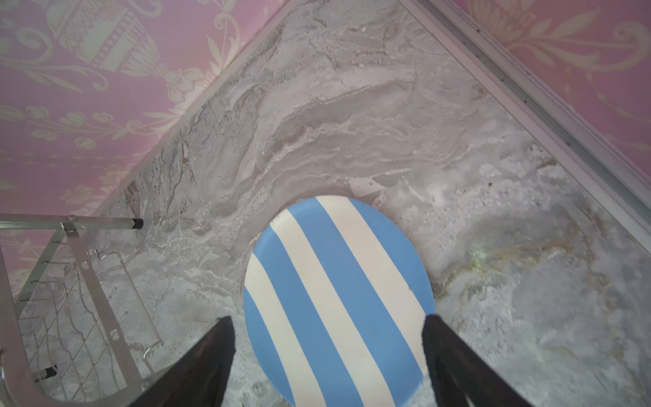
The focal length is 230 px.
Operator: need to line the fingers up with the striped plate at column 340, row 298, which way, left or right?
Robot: right
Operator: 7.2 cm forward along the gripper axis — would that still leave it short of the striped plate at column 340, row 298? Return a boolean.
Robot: true
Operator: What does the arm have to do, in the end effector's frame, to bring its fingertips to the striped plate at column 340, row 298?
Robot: right 1.4 cm; down 10.3 cm; forward 10.6 cm
